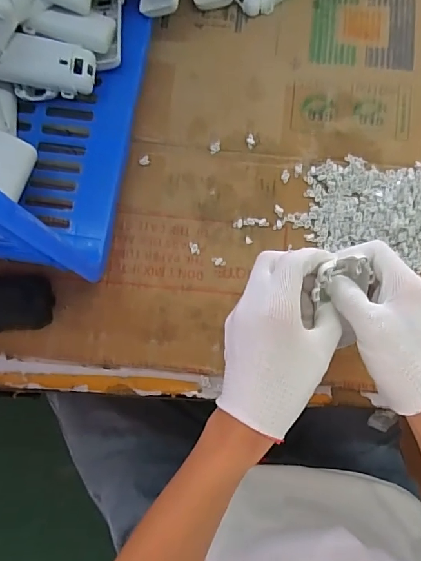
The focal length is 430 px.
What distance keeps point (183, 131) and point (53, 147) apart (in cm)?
13.3

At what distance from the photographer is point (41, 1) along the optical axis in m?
0.435

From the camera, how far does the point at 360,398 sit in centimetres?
40.8

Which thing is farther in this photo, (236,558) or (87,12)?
(87,12)

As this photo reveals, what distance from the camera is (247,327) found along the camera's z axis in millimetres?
300

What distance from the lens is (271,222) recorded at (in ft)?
1.467

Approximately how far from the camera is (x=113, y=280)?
45.0cm

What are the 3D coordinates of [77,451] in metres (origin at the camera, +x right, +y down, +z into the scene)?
(-0.172, 0.226, 0.574)

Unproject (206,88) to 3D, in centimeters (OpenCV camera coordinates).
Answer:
(-0.2, -20.4, 48.2)

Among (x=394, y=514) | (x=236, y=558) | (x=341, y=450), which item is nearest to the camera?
(x=236, y=558)

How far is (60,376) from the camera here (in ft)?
1.450

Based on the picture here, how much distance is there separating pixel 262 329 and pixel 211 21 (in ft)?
1.261

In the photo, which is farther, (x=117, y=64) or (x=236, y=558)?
(x=117, y=64)

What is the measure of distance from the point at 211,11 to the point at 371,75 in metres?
0.190

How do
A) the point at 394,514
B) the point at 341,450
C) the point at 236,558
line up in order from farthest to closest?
the point at 341,450
the point at 394,514
the point at 236,558

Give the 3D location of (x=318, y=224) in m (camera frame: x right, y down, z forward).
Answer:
(0.111, -0.056, 0.438)

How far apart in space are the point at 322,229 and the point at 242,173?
0.103m

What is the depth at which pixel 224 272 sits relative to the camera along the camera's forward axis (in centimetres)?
44.4

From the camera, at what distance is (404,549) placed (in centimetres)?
42.0

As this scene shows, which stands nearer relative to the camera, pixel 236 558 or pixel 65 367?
pixel 236 558

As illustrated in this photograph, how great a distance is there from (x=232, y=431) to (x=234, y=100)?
13.64 inches

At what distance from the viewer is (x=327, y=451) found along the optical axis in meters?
0.532

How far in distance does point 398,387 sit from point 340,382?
0.386 feet
